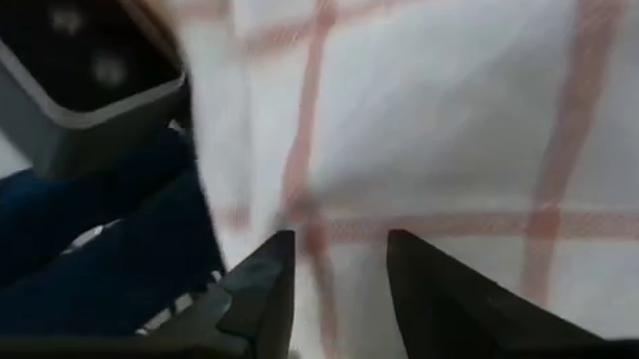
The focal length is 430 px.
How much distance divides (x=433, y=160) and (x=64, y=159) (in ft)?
0.315

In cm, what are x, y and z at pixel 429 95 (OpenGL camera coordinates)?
(2.7, 2.0, -10.5)

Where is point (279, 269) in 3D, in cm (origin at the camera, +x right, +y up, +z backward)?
(-0.7, -1.6, -7.7)

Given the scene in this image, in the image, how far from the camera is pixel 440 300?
77 mm

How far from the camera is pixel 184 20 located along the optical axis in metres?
0.133

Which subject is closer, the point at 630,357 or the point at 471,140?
the point at 630,357

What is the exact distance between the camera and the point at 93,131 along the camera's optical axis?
0.107 m

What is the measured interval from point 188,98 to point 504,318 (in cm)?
10.9

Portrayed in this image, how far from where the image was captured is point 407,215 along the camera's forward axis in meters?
0.116

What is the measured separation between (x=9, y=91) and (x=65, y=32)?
2.2 centimetres

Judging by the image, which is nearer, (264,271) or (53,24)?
(264,271)

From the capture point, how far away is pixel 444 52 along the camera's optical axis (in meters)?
0.101

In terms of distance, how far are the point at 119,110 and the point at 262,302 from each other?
74mm

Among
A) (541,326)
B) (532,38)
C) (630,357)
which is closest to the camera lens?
(630,357)

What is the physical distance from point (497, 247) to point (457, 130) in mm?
34

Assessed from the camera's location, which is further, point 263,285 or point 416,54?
point 416,54

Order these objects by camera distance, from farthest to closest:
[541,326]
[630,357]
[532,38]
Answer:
[532,38]
[541,326]
[630,357]

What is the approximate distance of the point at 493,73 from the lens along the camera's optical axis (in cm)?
10.0

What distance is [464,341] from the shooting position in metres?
0.070

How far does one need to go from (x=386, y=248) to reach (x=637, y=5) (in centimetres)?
7.8

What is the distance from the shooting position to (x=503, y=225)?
0.112 m

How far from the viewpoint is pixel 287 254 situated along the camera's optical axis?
85 mm

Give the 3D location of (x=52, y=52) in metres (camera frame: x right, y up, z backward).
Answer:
(-0.069, 0.033, -0.107)
